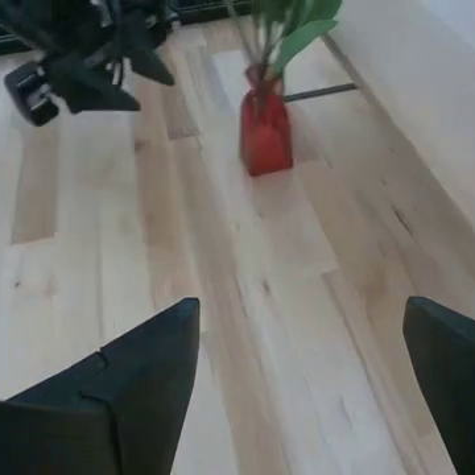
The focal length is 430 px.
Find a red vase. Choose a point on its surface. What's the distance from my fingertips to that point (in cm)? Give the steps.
Where the fingertips would meet: at (303, 313), depth ≈ 10.9 cm
Red vase: at (265, 123), depth ≈ 44.4 cm
Forward = object depth − fingertip depth = 44.4 − 10.9 = 33.5 cm
Right of the fingertips ≈ -0.7 cm
Down from the fingertips ≈ -13.9 cm
Distance = √(forward² + right² + down²) = √(33.5² + (-0.7)² + (-13.9)²) = 36.3 cm
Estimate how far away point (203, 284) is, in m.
0.397
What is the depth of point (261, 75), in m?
0.413
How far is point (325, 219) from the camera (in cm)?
43.9
